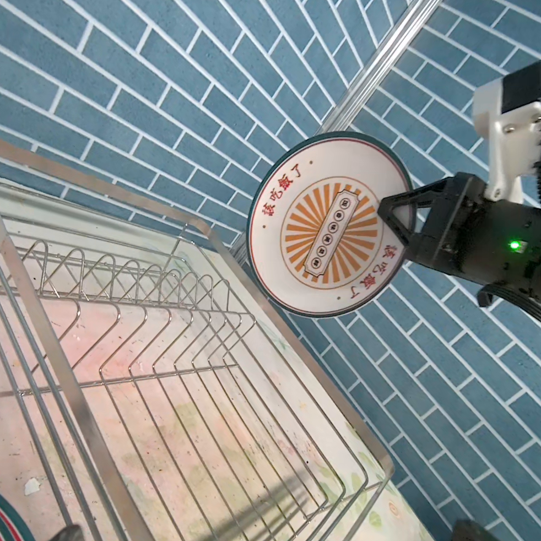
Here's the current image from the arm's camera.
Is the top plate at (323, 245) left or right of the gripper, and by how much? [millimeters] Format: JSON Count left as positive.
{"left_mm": -61}
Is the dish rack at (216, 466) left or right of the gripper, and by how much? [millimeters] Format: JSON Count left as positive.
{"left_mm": 49}
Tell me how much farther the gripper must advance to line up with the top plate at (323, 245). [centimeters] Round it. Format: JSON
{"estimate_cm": 30}
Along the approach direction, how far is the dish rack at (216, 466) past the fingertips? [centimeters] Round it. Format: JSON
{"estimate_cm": 23}
